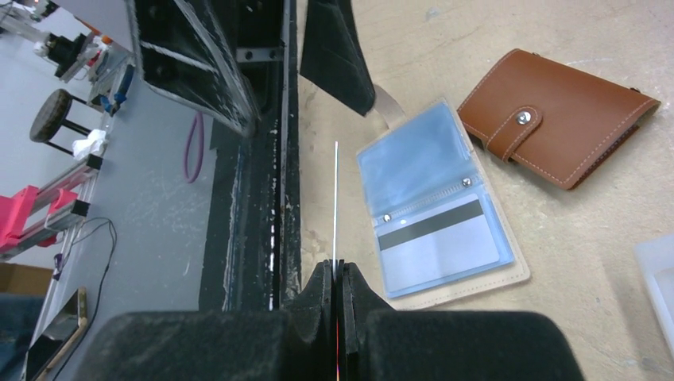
lens-to-surface at (342,242) distance	12.6 inches
the surface at (280,107) depth estimate	17.6 inches
sensor-to-surface at (513,168) distance	10.0 inches
the surface at (221,62) to the surface at (320,288) depth separation	2.2 inches
3D dist the surface at (320,288) to the surface at (513,168)	8.1 inches
the surface at (19,180) depth value	85.7 inches
